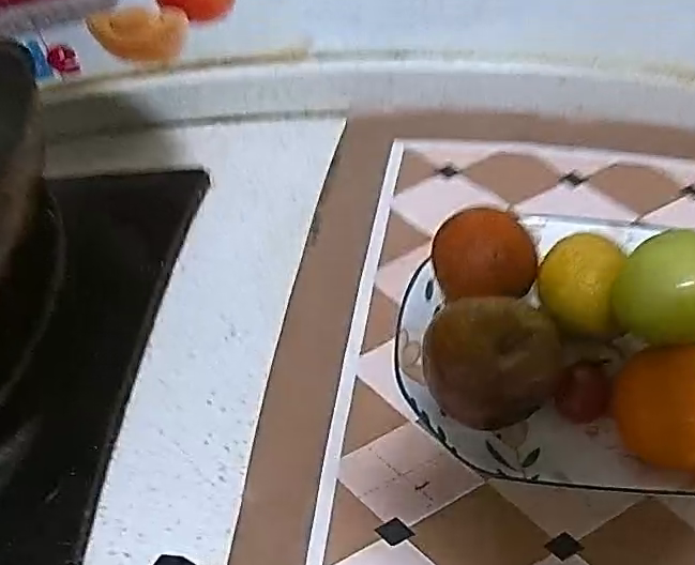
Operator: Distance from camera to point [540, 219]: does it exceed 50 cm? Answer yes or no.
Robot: no
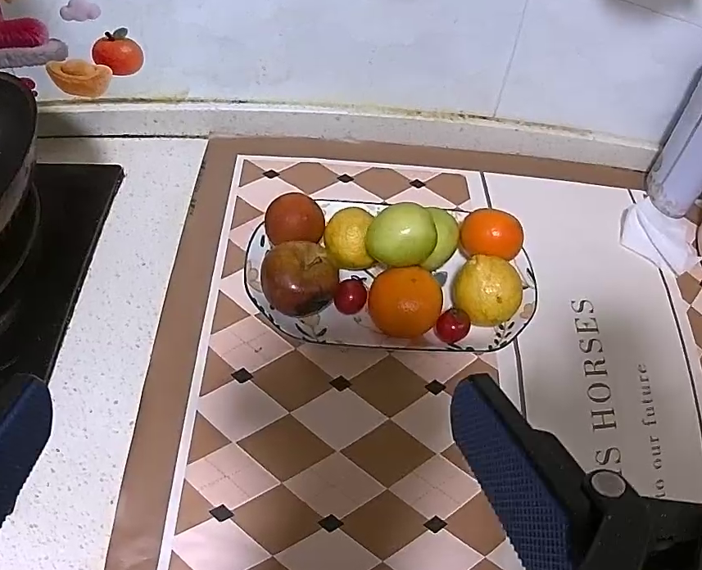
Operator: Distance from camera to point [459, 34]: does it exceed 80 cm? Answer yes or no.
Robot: no
